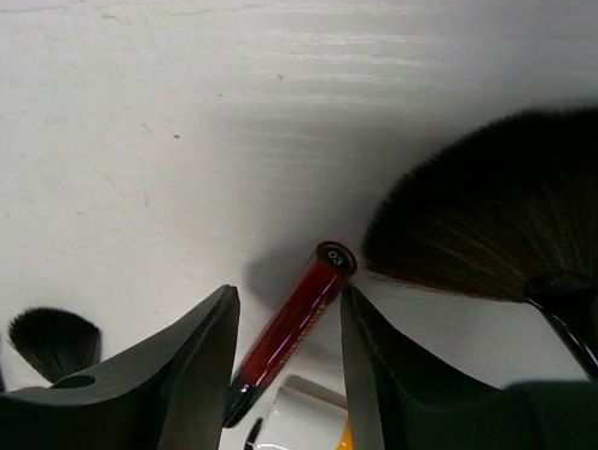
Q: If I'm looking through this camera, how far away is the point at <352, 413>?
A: The camera is 113 millimeters from the point at <352, 413>.
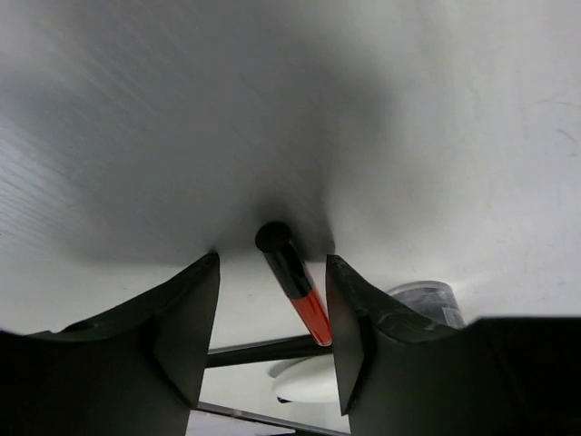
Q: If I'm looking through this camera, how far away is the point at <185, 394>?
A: The camera is 100 millimeters from the point at <185, 394>.
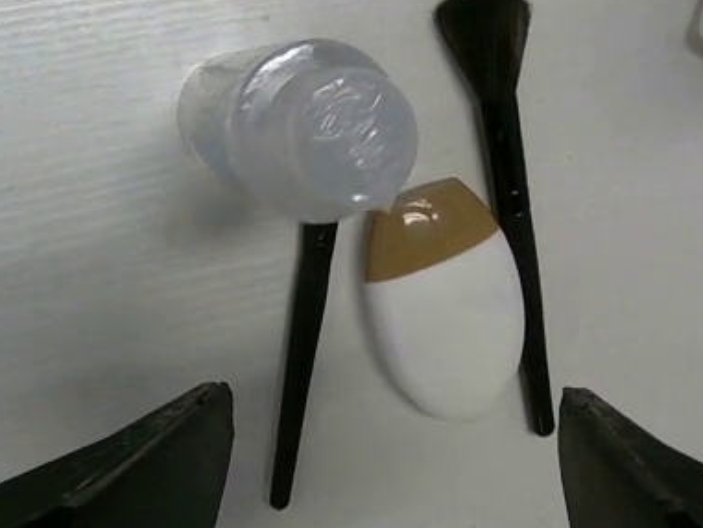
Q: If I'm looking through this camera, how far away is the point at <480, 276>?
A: The camera is 272 millimeters from the point at <480, 276>.
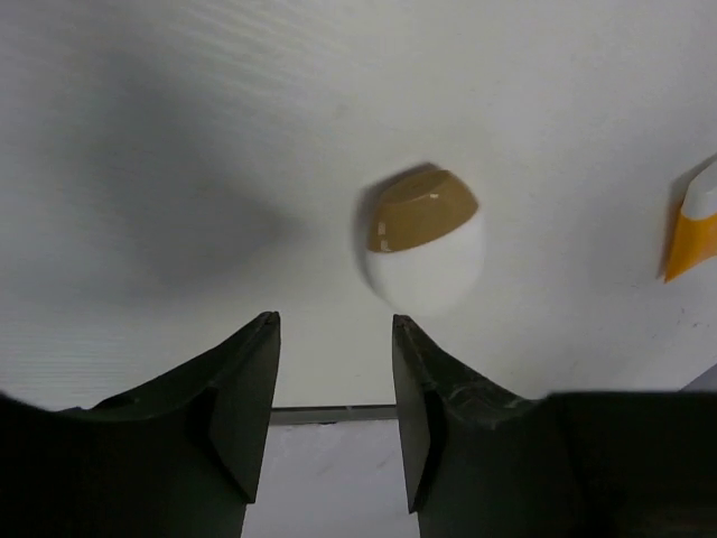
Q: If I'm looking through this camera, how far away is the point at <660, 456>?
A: The camera is 30 millimeters from the point at <660, 456>.
